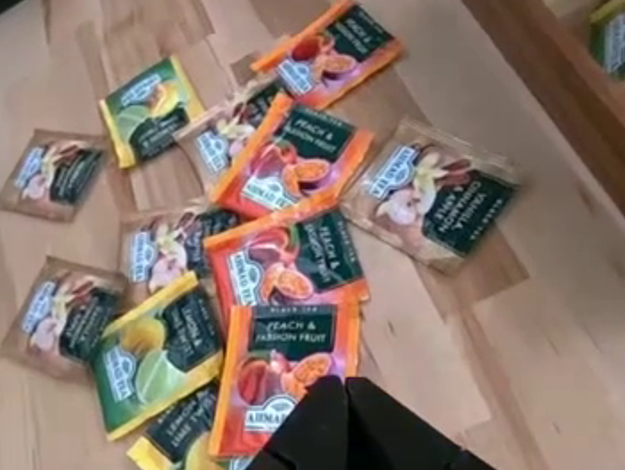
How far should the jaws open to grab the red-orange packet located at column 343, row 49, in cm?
roughly 6.8 cm
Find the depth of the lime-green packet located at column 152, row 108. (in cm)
roughly 38.7 cm
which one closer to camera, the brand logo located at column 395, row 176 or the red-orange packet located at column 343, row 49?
the brand logo
